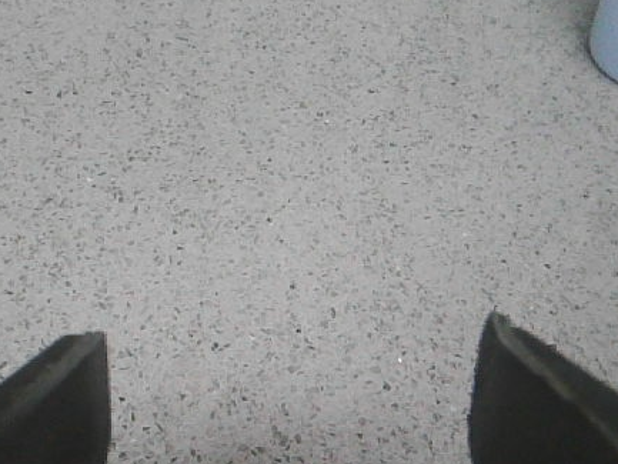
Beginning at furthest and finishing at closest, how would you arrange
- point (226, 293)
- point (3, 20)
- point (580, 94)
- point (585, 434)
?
point (580, 94) > point (3, 20) > point (226, 293) > point (585, 434)

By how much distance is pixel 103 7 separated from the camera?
14.01 inches

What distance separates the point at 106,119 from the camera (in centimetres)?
32.1

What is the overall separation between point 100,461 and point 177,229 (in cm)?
18.9

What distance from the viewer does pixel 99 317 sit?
272 mm

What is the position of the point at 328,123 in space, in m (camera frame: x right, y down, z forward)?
(0.010, -0.052, 0.337)

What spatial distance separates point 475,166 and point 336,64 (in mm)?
88

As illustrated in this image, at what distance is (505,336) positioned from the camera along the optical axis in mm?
106

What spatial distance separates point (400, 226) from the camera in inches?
12.31

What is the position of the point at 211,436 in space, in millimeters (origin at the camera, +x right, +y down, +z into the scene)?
(-35, 74, 256)

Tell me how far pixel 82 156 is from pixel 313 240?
4.31 inches

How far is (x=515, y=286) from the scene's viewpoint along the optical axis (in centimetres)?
30.5

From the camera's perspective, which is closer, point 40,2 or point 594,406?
point 594,406

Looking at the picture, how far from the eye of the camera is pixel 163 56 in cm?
34.5

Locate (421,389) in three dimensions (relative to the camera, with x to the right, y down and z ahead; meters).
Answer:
(0.044, 0.061, 0.276)

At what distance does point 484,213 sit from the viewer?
32.2cm

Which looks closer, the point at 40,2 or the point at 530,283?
the point at 530,283

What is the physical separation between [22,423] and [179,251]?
207 mm

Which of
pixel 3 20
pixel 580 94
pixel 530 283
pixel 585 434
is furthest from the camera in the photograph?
pixel 580 94

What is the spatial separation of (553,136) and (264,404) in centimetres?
19.8

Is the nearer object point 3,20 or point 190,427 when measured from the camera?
point 190,427

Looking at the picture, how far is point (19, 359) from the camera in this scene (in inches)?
10.22

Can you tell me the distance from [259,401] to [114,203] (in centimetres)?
10.5
